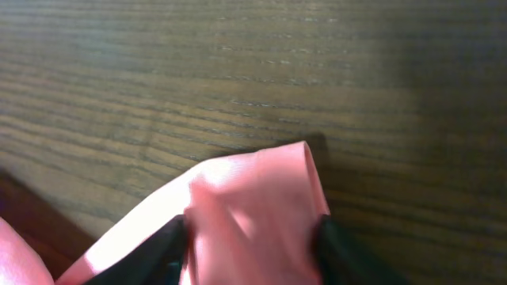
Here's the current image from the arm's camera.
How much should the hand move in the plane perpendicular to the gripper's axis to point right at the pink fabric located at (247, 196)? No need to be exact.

1 mm left / 12 mm up.

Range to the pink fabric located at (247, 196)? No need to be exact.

97 mm.

